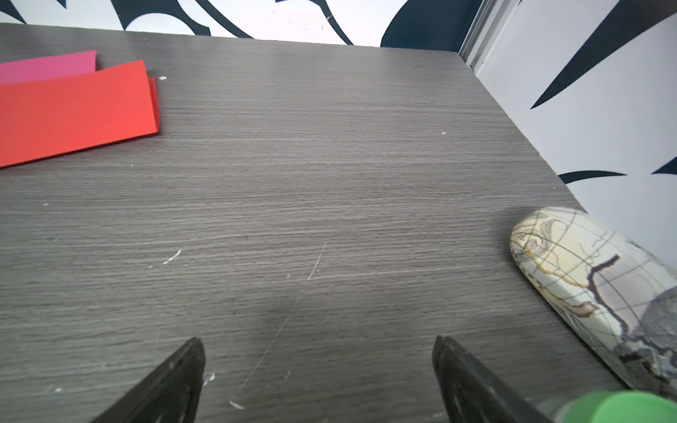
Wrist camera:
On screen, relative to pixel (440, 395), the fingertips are higher.
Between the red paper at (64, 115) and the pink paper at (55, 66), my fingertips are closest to the red paper.
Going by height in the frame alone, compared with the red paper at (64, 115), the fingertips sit lower.
